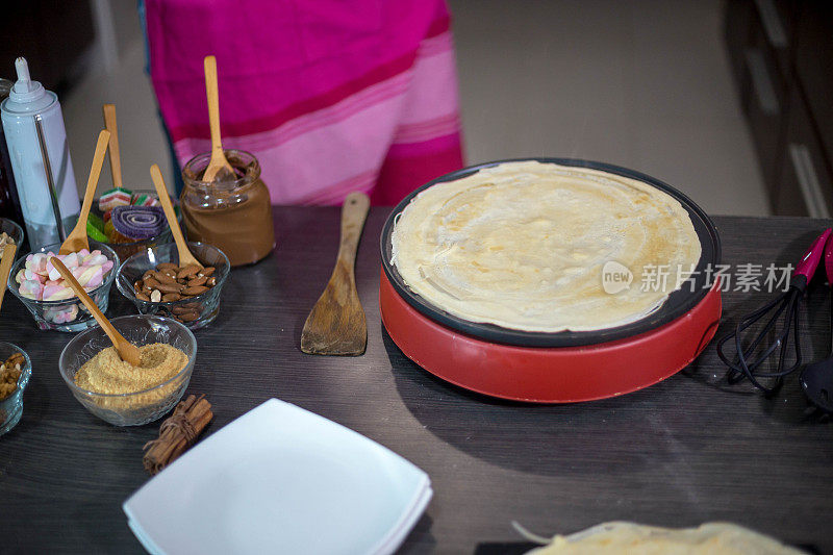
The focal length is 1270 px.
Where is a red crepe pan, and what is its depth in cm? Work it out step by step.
Pixel: (560, 349)
Edge pixels: (388, 333), (720, 318)
Size in pixels = √((720 − 388)² + (333 − 318)²) = 332 px
Real size ≈ 29.5 cm
Depth = focal length × real size ÷ size in pixels = 1270 × 29.5 ÷ 332 = 112.8 cm
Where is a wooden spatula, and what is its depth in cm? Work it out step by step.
Pixel: (341, 295)
Edge pixels: (330, 353), (359, 193)
Size in pixels = √((359 − 330)² + (353 − 193)²) = 163 px
Real size ≈ 16.3 cm
Depth = focal length × real size ÷ size in pixels = 1270 × 16.3 ÷ 163 = 127.0 cm
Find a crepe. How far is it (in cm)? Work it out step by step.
Pixel: (545, 247)
Edge pixels: (393, 245), (699, 251)
Size in pixels = √((699 − 393)² + (251 − 245)²) = 306 px
Real size ≈ 29.2 cm
Depth = focal length × real size ÷ size in pixels = 1270 × 29.2 ÷ 306 = 121.2 cm
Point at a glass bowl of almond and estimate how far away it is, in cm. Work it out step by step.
Pixel: (175, 283)
Edge pixels: (116, 278), (222, 286)
Size in pixels = √((222 − 116)² + (286 − 278)²) = 106 px
Real size ≈ 10.6 cm
Depth = focal length × real size ÷ size in pixels = 1270 × 10.6 ÷ 106 = 127.0 cm
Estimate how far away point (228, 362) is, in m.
1.224
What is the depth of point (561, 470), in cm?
109.4
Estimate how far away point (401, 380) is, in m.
1.191
